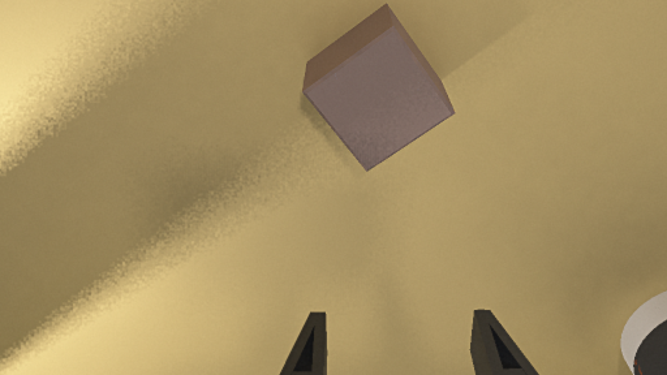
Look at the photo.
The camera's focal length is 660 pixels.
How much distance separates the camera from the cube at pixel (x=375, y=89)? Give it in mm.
209 mm

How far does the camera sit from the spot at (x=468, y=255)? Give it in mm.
279 mm

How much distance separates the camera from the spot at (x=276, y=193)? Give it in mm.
266 mm

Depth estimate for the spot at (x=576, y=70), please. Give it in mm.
242 mm

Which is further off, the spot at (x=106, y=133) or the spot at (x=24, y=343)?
the spot at (x=24, y=343)

